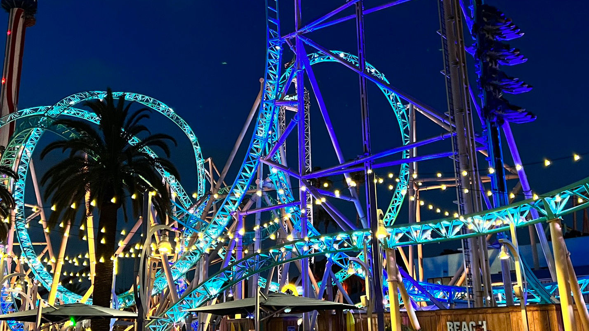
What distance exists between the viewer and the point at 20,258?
33.8m

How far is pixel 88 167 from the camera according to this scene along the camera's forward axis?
22606mm

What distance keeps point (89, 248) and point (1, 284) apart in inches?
548

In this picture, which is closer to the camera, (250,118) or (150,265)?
(150,265)

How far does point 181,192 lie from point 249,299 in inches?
901

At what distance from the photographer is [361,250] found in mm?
23417

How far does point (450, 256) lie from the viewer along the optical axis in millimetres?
42874

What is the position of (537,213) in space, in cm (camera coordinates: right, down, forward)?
(675, 134, 1814)

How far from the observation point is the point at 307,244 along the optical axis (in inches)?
960

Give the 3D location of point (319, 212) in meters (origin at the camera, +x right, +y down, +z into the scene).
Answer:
(2.45, 4.60, 64.20)

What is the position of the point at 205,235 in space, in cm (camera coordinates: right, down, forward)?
(-397, 313, 2923)

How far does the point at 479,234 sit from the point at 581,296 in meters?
3.63

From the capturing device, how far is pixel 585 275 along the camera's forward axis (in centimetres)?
2853

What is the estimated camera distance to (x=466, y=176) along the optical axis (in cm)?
2108

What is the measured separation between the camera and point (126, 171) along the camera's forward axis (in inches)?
869

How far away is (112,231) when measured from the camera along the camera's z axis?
2118cm

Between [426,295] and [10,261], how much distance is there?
806 inches

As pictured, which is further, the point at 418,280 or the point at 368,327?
the point at 418,280

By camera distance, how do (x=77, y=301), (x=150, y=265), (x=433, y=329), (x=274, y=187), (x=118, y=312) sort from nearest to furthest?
1. (x=118, y=312)
2. (x=433, y=329)
3. (x=150, y=265)
4. (x=274, y=187)
5. (x=77, y=301)

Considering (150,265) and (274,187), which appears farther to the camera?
(274,187)

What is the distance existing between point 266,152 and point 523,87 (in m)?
12.0

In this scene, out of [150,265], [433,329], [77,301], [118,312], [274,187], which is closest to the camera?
[118,312]

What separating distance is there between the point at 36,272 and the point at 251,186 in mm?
11538
